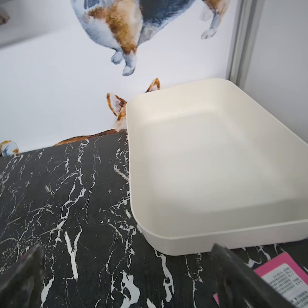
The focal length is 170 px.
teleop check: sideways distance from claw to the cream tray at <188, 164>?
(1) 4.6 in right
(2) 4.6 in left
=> 1
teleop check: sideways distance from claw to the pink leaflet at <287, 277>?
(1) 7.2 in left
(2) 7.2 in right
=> 2
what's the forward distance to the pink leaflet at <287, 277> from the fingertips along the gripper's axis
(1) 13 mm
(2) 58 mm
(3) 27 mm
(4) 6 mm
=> 2
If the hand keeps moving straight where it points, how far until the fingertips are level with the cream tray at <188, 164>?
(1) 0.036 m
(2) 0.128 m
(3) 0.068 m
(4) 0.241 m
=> 4
